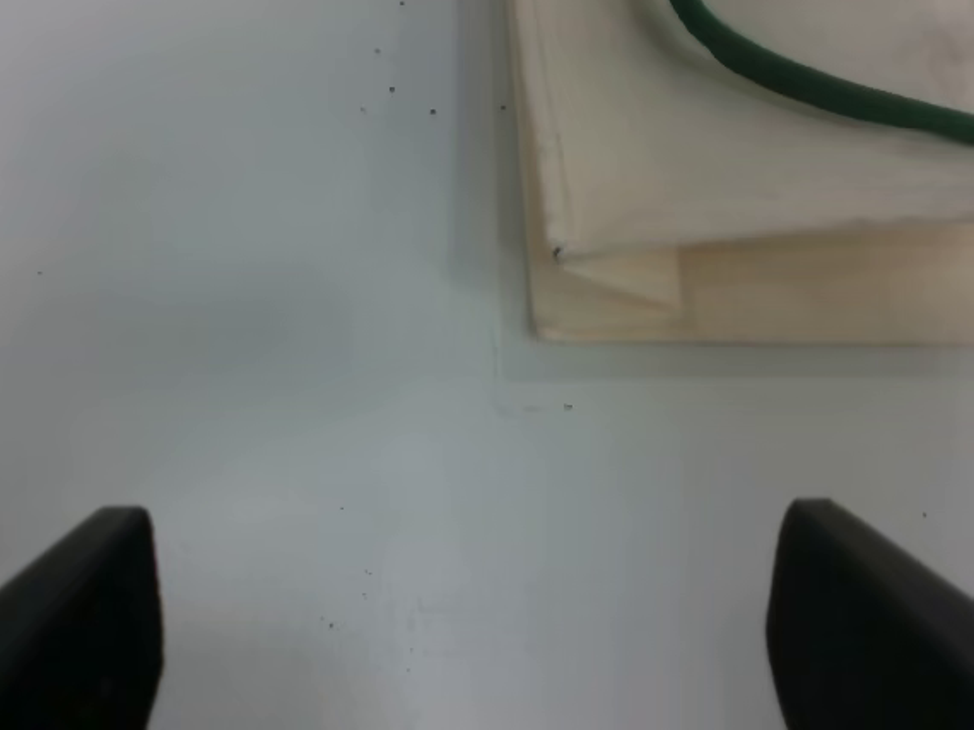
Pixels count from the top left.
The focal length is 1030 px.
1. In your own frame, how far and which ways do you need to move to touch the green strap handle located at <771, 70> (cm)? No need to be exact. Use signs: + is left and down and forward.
(-14, 0, 34)
